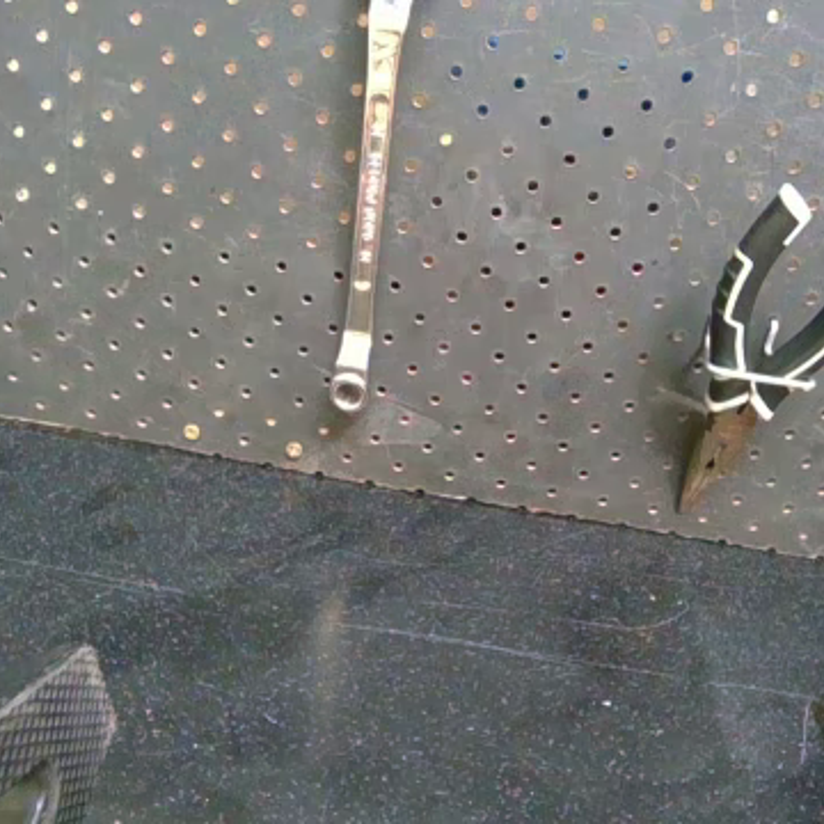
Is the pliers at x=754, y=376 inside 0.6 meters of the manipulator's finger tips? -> Yes.
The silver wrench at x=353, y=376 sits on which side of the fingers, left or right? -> left
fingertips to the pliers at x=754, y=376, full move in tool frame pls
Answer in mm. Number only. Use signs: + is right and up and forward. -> 112, -48, 216
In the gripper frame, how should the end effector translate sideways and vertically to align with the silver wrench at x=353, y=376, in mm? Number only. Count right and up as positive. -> -56, -58
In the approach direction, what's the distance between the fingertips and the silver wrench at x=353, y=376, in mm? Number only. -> 229
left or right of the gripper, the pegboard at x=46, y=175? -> left
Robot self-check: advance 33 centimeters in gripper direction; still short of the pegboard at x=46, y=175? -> No.
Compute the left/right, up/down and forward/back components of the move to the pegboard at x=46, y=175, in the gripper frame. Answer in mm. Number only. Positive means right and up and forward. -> -192, 24, 254
